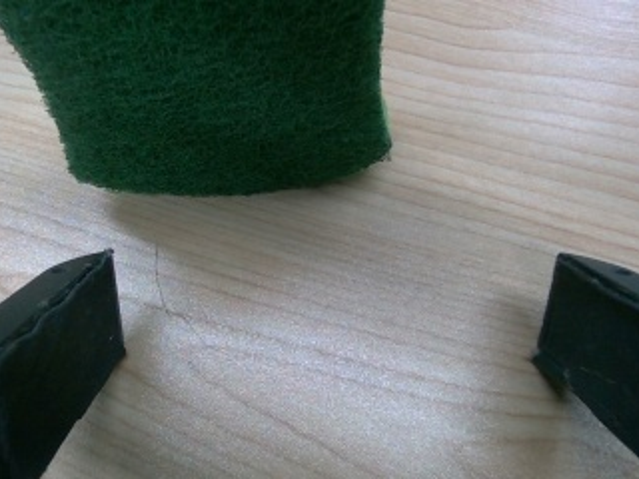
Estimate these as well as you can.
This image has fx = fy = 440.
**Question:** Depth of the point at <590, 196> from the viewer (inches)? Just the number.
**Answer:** 4.6

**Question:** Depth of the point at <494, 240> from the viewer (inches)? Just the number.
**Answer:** 4.3

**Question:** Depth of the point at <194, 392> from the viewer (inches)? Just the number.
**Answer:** 3.6

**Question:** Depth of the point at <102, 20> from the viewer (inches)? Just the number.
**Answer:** 2.5

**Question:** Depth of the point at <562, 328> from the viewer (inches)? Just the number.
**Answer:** 3.2

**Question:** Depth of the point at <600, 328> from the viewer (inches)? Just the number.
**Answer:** 2.9

